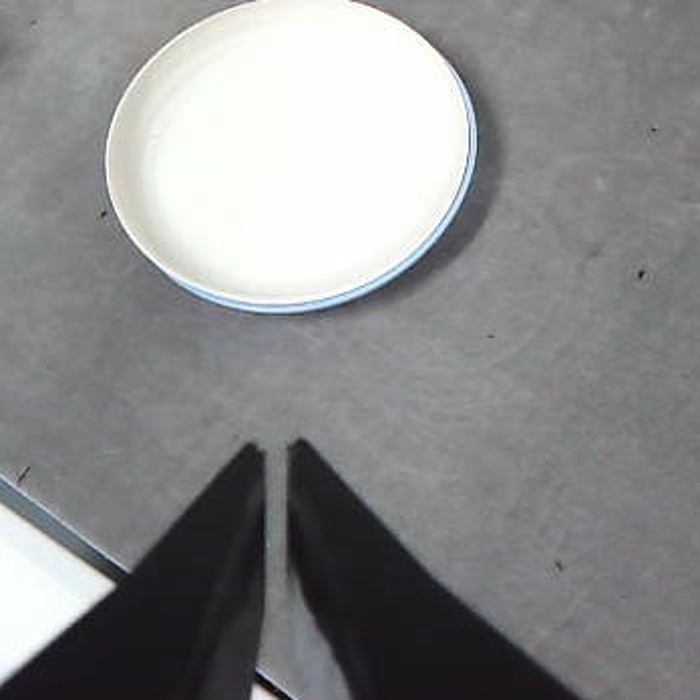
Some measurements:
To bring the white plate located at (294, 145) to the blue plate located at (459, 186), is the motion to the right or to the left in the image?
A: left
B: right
B
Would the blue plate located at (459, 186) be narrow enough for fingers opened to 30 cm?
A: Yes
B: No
A
